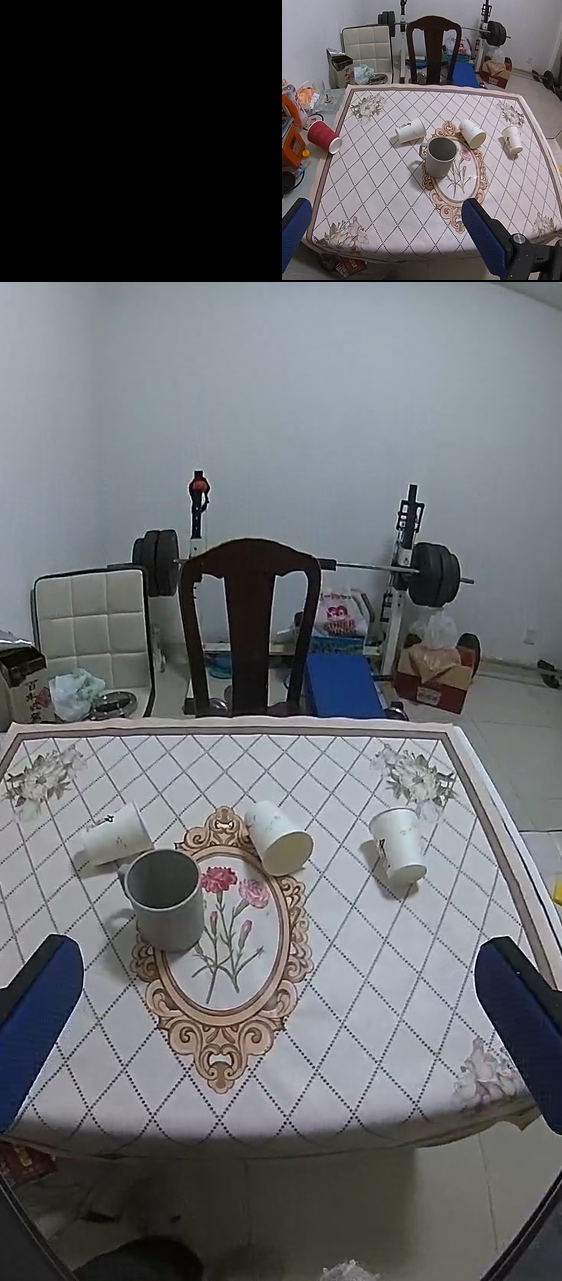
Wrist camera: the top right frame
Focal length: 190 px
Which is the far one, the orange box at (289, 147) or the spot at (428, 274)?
spot at (428, 274)
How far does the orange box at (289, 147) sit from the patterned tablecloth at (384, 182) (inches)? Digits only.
12.8
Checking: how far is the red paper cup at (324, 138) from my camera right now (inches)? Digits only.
21.2
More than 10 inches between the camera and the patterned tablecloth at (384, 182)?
Yes.
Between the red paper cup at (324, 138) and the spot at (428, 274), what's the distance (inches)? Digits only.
38.2
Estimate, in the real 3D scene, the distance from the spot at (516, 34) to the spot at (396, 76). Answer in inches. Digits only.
74.5
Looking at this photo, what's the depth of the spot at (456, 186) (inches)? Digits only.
21.4
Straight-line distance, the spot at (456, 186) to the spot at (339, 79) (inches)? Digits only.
41.6
